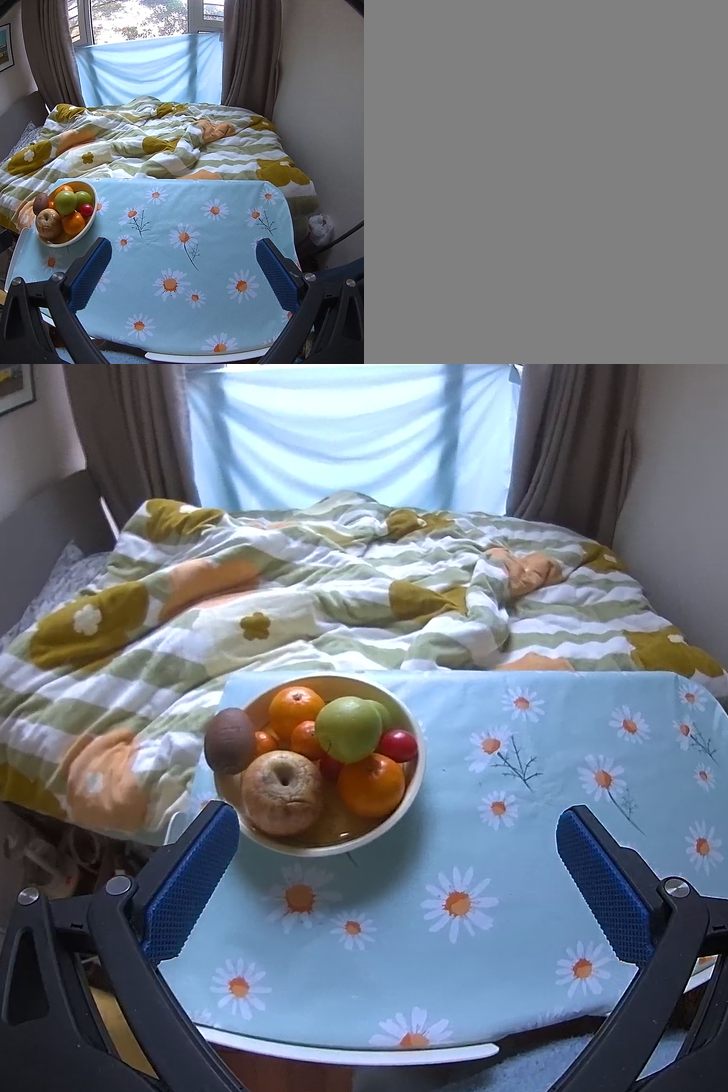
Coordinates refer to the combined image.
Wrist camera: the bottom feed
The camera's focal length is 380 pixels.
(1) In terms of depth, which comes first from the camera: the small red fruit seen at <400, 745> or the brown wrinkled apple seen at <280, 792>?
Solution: The brown wrinkled apple.
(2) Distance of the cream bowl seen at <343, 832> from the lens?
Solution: 313 mm.
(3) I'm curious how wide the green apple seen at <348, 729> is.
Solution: 54 mm.
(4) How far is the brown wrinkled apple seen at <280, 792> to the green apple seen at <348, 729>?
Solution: 73 mm.
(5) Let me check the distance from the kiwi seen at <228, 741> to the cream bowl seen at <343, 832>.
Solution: 127 mm.
